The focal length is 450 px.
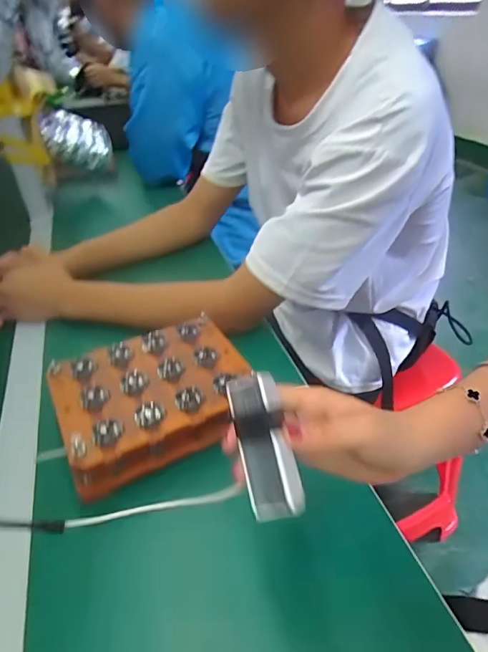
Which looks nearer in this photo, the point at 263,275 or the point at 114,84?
the point at 263,275

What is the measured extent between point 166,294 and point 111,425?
23.4 cm

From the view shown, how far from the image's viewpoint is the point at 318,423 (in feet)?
0.945

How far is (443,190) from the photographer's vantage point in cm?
56.5

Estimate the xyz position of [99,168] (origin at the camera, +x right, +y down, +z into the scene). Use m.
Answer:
(-0.330, -0.358, 1.024)

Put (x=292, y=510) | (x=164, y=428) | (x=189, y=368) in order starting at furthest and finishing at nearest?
(x=189, y=368) > (x=164, y=428) > (x=292, y=510)

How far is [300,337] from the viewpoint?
0.727 meters

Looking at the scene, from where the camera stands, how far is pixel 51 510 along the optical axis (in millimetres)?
427

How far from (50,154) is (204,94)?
0.346 m

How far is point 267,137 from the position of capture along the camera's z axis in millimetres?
572

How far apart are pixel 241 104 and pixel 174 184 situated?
41.4cm

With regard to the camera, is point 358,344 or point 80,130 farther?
point 80,130

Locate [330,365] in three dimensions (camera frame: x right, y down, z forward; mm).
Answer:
(135, 62, 698)

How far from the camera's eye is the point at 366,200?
467 mm

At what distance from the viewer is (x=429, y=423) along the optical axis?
1.015 feet

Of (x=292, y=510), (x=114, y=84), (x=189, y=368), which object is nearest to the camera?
(x=292, y=510)

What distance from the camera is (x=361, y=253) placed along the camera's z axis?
51.2 centimetres

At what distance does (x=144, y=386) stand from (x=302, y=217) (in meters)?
0.244

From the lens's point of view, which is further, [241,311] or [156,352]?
[241,311]

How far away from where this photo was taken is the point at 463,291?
75.13 inches

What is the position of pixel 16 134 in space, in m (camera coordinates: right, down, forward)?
(-0.422, -0.356, 0.836)

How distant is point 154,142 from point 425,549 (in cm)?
111.0

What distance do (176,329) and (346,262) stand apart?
8.22 inches
